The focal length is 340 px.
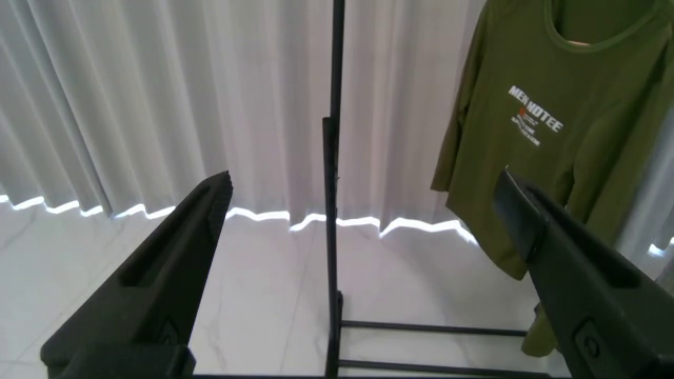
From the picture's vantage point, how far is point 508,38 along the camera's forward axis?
65.0cm

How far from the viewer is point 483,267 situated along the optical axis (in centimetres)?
139.5

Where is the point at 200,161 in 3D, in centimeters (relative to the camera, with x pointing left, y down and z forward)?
(60.9, -13.4, 155.8)

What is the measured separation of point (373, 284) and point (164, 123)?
1.091 m

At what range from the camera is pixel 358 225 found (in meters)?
1.618

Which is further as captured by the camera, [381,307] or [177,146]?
[177,146]

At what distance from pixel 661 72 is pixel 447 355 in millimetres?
900

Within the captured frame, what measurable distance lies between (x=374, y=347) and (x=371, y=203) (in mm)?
716

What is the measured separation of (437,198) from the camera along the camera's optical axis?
1560 millimetres

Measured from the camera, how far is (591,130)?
22.18 inches

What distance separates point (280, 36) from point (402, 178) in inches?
30.88

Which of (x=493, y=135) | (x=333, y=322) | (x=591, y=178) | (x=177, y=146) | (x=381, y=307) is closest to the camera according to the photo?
(x=591, y=178)

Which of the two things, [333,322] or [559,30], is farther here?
[333,322]

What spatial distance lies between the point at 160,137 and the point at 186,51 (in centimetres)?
39.3

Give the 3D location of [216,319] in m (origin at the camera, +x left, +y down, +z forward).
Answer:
(0.399, 0.436, 1.153)

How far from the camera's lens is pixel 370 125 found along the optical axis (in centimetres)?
144.3

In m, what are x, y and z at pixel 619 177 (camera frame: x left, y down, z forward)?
(-0.466, -0.022, 0.551)

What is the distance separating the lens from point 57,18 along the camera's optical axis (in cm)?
123.2

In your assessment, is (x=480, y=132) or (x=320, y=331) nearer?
(x=480, y=132)

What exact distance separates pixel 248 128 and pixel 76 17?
71.6 cm

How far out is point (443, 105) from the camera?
136.3 cm

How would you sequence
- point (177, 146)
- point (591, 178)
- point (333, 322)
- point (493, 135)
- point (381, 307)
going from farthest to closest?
point (177, 146), point (381, 307), point (333, 322), point (493, 135), point (591, 178)

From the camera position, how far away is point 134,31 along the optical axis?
124.6cm
